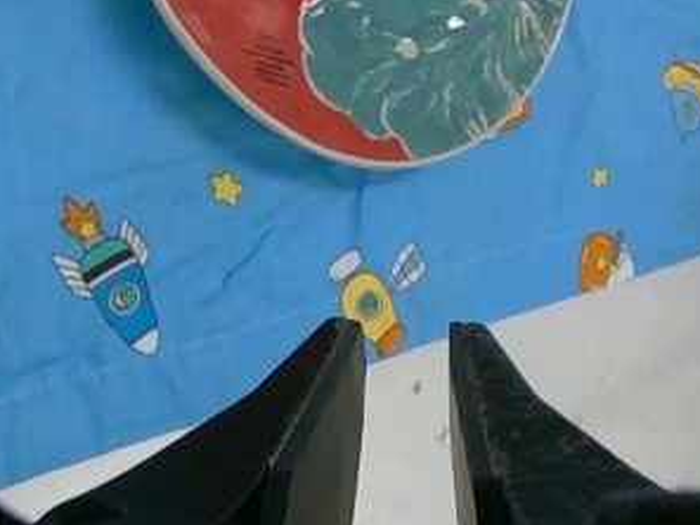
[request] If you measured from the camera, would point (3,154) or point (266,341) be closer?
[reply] point (3,154)
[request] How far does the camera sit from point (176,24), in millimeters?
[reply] 291
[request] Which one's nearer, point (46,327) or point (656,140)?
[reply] point (46,327)
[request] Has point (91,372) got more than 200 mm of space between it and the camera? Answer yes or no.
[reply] yes
